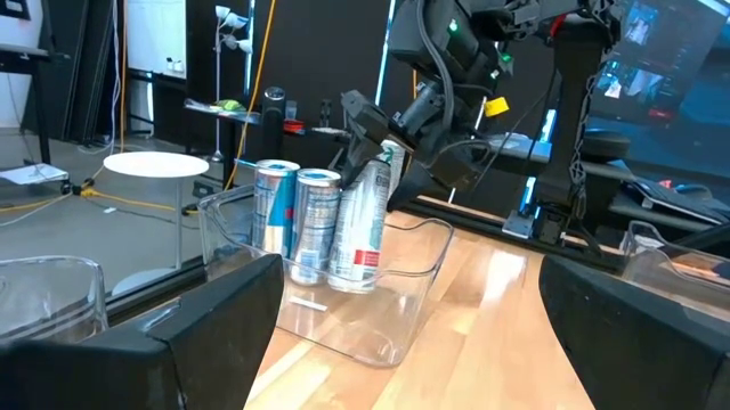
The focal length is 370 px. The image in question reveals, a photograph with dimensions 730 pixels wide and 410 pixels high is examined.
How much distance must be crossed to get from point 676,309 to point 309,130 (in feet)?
8.54

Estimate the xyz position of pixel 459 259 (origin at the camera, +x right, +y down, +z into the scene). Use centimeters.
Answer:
(15.2, 8.5, 61.9)

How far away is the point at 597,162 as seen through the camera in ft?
3.30

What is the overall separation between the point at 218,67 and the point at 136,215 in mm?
1557

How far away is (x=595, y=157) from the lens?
1.00 meters

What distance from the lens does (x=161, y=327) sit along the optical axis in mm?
63

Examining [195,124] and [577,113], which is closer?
[577,113]

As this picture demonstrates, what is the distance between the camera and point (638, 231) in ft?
2.20

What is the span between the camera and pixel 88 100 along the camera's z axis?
3.57 meters

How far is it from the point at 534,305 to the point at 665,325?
494 millimetres

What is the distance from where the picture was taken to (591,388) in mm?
84

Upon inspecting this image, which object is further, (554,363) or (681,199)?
(681,199)

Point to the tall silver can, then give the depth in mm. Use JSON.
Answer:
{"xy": [363, 229], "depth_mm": 384}

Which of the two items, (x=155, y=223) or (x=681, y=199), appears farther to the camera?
(x=155, y=223)

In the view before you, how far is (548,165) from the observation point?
649 millimetres

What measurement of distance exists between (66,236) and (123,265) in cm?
52.3

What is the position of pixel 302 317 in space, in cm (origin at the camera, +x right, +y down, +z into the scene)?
(-6.7, 11.1, 37.8)

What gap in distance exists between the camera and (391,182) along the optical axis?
41.0cm
